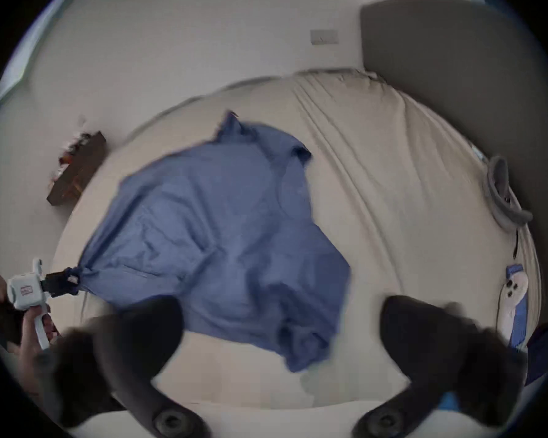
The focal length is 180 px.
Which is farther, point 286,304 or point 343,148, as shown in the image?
point 343,148

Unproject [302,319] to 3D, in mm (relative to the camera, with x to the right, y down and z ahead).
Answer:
(31, 113, 174)

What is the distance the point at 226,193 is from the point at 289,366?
28.7 centimetres

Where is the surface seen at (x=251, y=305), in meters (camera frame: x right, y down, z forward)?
(-0.027, 0.104, 0.194)

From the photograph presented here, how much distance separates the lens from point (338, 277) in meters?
0.193

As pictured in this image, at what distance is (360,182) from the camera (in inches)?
10.43

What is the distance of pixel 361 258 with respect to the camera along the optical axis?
20.0 cm

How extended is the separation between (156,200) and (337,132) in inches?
18.19

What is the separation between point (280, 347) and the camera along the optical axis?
159 mm

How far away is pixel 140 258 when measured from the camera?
27.6 centimetres

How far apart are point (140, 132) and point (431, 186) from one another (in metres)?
1.491

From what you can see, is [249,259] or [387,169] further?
[387,169]

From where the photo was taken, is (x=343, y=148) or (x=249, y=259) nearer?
(x=249, y=259)

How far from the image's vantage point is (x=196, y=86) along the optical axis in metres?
0.899

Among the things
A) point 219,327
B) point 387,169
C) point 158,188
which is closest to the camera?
point 219,327

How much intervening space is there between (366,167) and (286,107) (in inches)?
14.36

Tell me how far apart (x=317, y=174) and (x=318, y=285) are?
0.624 feet

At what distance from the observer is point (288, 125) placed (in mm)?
415

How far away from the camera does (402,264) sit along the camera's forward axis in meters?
0.181

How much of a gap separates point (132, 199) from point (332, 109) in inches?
25.46

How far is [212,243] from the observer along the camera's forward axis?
258 millimetres

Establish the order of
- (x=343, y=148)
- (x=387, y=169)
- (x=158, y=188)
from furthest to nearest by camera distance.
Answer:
(x=158, y=188), (x=343, y=148), (x=387, y=169)

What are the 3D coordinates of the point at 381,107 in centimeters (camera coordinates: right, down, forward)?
(33.6, -35.1, 40.9)
